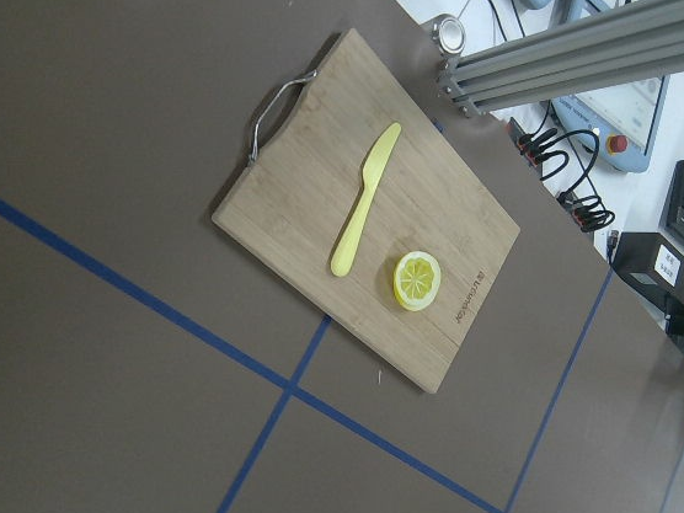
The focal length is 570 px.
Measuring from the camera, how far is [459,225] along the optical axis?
2.188 feet

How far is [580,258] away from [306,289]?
460mm

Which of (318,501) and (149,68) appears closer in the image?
(149,68)

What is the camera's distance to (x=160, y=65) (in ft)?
1.580

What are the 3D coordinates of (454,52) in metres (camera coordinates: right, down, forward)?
(0.145, -0.263, 0.744)

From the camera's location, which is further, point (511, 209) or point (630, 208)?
point (630, 208)

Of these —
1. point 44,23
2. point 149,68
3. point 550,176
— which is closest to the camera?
point 44,23

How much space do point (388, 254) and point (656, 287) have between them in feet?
2.220

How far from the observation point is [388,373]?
63.5cm

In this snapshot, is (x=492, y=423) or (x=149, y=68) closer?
(x=149, y=68)

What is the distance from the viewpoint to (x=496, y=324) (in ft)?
2.392

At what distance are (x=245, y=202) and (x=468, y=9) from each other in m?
0.489

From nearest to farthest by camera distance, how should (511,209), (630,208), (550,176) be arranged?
(511,209) < (550,176) < (630,208)

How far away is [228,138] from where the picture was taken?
51.8cm

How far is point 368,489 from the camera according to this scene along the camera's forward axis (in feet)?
2.059

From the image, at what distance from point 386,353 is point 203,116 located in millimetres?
306

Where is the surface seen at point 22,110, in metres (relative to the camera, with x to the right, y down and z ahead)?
(-0.238, -0.109, 0.428)

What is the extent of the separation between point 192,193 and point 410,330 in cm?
27.9

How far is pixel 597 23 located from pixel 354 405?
43.4 centimetres

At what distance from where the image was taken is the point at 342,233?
22.61 inches

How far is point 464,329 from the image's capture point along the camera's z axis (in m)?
0.680

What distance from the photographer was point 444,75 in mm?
644

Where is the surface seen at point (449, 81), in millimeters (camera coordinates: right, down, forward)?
(120, -195, 643)
